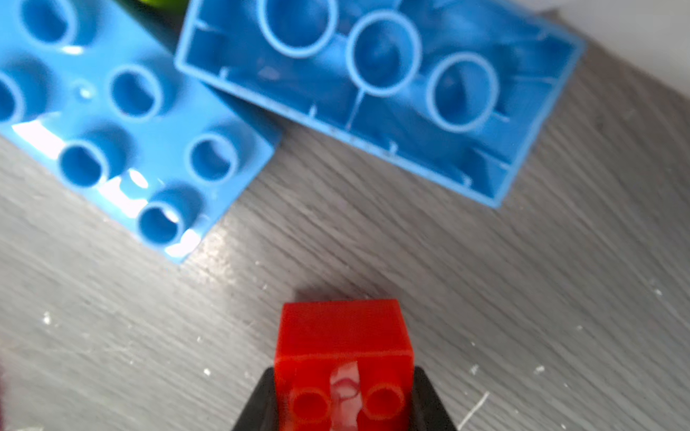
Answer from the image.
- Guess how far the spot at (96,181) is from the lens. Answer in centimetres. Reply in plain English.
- It's roughly 6 centimetres from the lens.
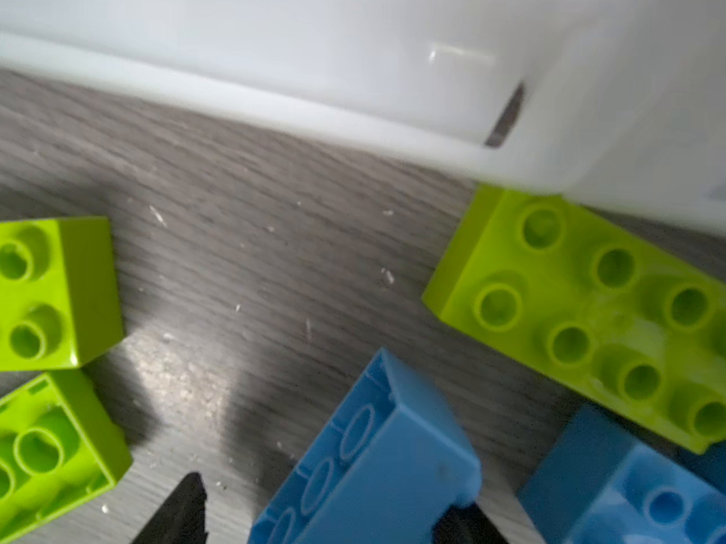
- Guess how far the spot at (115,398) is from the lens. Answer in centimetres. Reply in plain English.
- It's roughly 10 centimetres from the lens.
